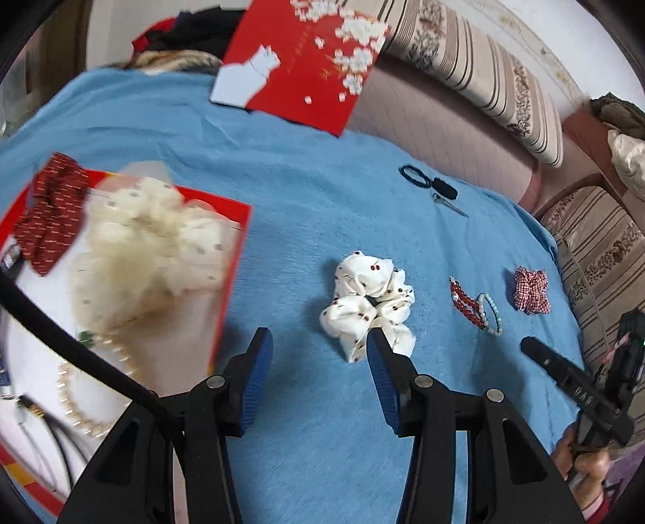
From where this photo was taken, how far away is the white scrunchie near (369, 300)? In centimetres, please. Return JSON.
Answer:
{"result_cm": 18.3}
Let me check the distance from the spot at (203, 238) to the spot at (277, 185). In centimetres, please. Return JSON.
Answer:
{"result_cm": 12.1}
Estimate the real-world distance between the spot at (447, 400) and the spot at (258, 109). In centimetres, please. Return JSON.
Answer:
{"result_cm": 42.3}
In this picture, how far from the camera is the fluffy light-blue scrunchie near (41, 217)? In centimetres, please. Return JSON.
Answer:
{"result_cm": null}
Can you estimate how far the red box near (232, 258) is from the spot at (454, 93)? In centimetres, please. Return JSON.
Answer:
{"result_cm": 54.4}
